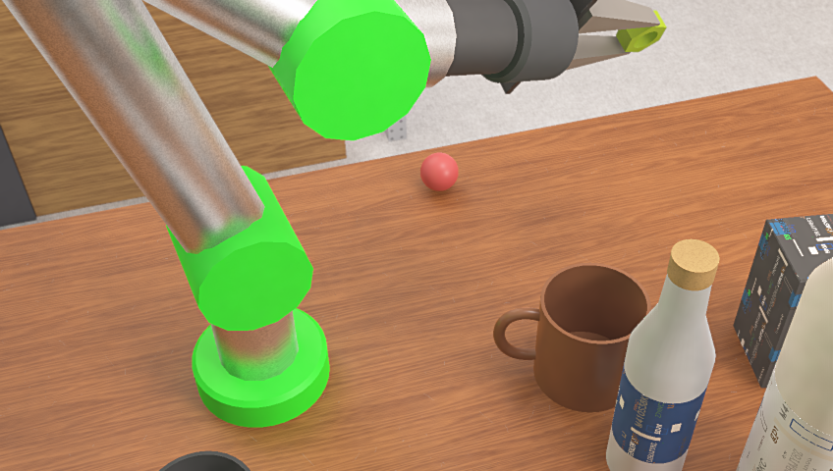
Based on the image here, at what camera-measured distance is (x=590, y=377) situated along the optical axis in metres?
0.78

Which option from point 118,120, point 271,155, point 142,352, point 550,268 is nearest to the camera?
point 118,120

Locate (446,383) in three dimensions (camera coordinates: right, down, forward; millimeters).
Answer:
(26, 127, 839)

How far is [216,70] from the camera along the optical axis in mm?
2116

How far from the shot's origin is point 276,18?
54.9 centimetres

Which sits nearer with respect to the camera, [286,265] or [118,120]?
[118,120]

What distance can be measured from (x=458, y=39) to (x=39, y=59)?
1593 mm

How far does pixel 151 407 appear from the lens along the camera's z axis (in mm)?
826

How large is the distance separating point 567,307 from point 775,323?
17.0 centimetres

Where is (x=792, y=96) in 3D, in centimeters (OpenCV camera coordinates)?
(43.5, -16.1, 112.7)

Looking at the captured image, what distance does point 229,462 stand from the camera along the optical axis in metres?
0.67

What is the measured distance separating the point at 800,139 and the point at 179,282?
0.68 meters

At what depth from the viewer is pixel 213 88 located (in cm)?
214.6

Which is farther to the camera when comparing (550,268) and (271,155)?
(271,155)

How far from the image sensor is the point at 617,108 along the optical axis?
8.233ft

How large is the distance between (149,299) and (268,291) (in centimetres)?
24.6

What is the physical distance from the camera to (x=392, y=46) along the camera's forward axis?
0.56 m
